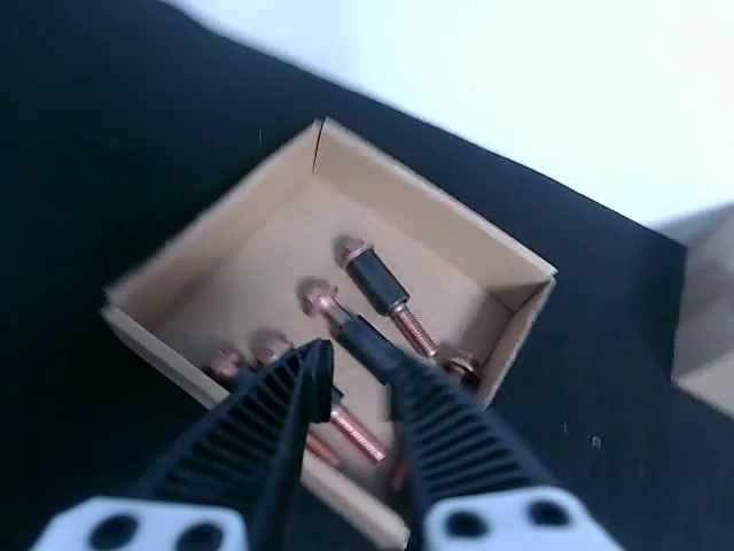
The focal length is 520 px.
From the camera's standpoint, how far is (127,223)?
29.1cm

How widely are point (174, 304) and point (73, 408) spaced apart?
0.065 metres

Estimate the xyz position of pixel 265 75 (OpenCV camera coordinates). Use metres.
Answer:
(-0.067, -0.134, 0.363)

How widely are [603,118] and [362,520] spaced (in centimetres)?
25.7

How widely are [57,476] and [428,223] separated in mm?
220

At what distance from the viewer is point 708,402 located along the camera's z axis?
0.306 metres

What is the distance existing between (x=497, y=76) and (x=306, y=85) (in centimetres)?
13.1

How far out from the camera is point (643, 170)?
0.325m

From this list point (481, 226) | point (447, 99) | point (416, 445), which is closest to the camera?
point (416, 445)

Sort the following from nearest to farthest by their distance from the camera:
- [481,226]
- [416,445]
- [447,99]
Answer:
[416,445]
[481,226]
[447,99]

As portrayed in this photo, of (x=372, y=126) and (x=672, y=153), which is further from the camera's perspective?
(x=372, y=126)

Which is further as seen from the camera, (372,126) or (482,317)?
(372,126)

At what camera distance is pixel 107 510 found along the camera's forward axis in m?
0.074

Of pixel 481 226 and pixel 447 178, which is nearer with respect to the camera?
pixel 481 226

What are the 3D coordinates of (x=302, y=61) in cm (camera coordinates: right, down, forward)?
(-4.1, -14.4, 36.5)

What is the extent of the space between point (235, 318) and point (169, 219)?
7.3 centimetres

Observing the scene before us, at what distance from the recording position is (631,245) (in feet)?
1.165

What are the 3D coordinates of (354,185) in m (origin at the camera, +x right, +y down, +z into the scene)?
(-0.004, -0.049, 0.310)

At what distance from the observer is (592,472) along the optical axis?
0.273m

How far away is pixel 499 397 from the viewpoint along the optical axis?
285 millimetres

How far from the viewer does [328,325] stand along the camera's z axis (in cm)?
28.2

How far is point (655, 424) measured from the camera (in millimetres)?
293

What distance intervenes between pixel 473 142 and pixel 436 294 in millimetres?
126
